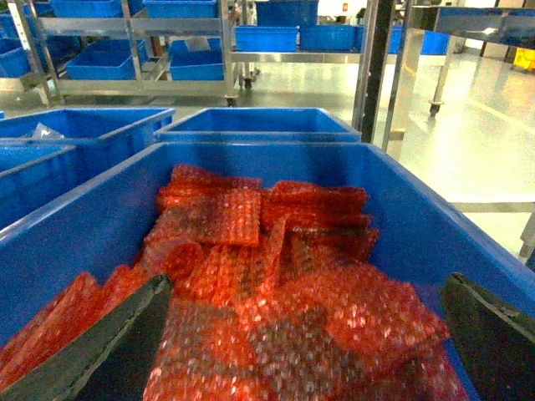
Camera distance of the red bubble-wrap bags at column 276, row 267 in centimetres? 32.8 centimetres
How far should you strafe to line up with the red bubble-wrap bags at column 276, row 267 in centimetres? 0.9 centimetres left
